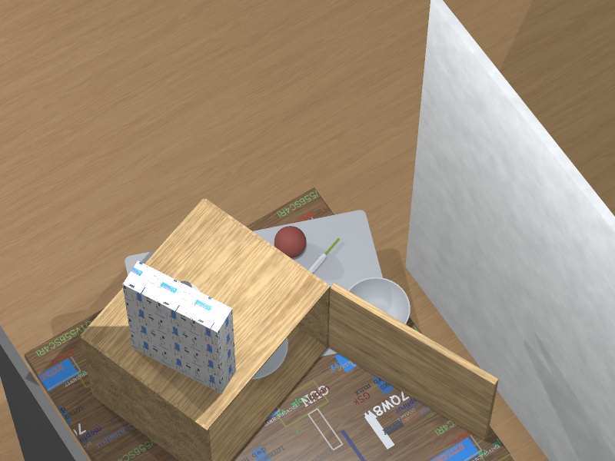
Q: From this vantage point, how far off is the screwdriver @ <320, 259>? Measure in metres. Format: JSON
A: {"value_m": 4.86}
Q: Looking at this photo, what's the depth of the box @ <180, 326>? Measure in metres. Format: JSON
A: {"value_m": 4.24}
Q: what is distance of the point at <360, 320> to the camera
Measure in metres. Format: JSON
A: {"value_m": 4.57}
